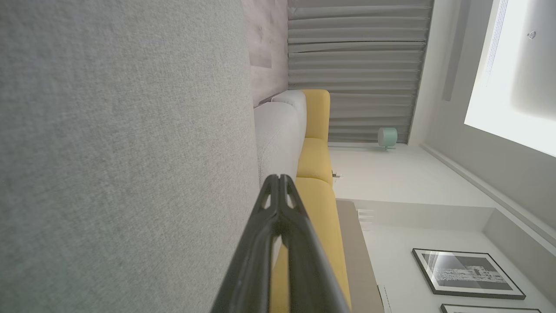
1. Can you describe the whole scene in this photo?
The photo shows what looks like a living room seen from an odd angle, with a large grey fabric surface close to the camera and dark gripper fingers in front of it. Beyond are yellow and pale upholstered shapes, a grey curtain and white walls with framed pictures. A bright rectangular panel shines near one corner.
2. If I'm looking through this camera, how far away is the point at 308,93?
About 2.72m
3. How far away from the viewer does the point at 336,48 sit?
About 3.16m
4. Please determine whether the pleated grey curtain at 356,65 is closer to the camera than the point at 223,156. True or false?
False
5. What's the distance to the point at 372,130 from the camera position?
About 3.54m
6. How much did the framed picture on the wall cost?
Can't tell from the photo.
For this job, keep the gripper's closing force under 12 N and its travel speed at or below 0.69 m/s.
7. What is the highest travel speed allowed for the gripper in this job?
The highest travel speed allowed is 0.69 m/s.
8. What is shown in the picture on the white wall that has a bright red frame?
The picture frame on the white wall is black or dark, not bright red.
